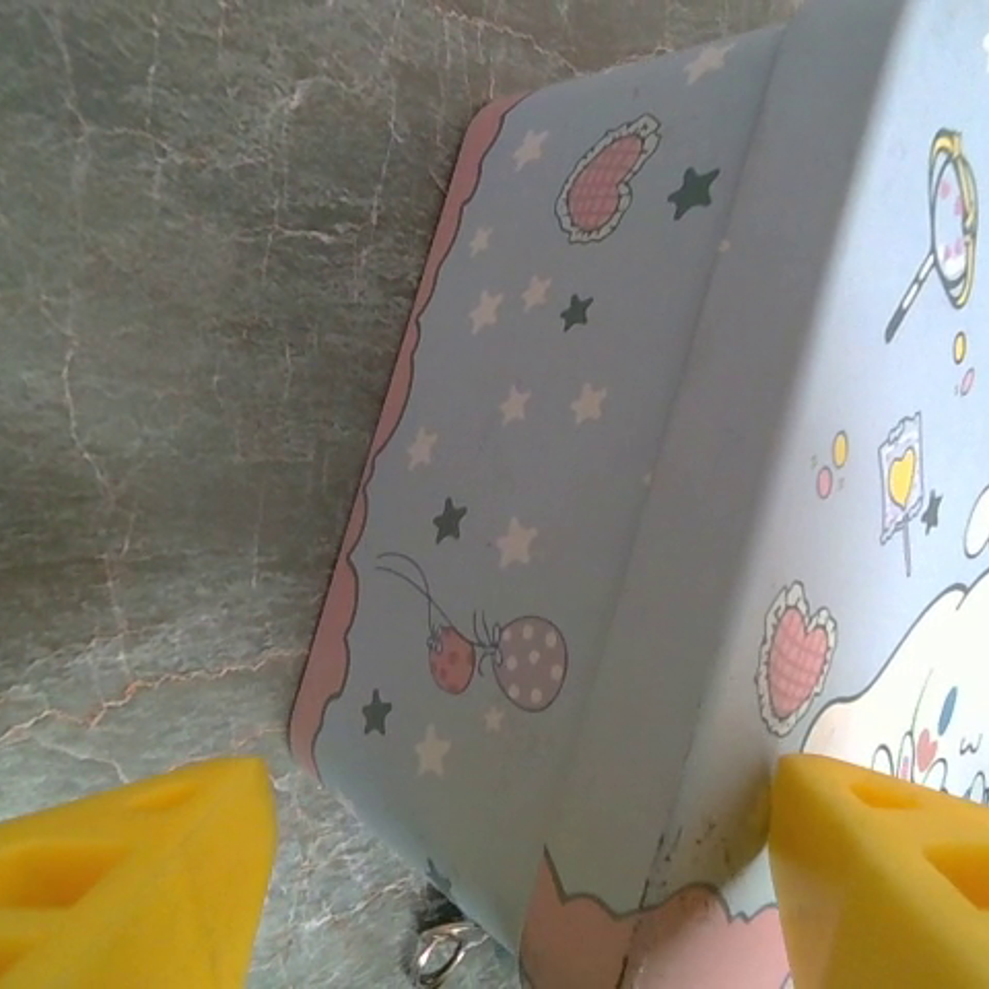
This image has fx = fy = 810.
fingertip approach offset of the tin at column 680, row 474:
0.012 meters
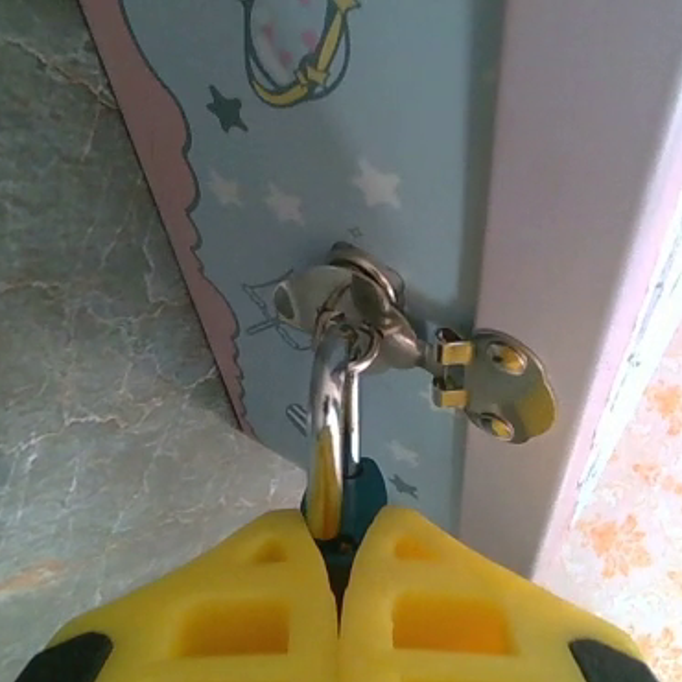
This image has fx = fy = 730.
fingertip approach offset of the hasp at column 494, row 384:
0.006 meters
